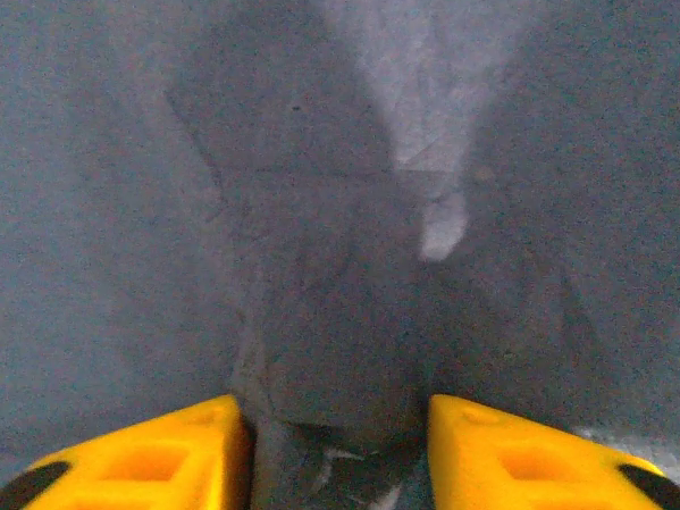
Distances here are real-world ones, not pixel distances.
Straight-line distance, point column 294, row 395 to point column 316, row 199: 1.6in.
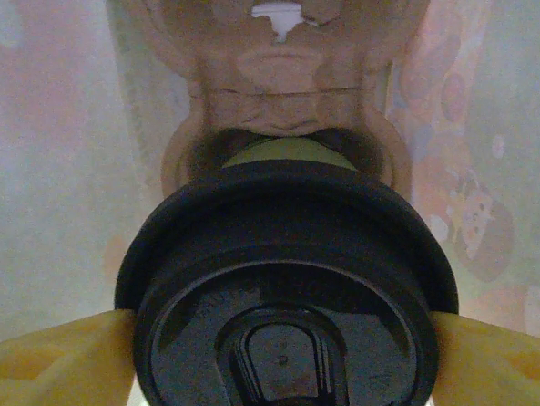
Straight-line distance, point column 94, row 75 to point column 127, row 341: 5.6in.
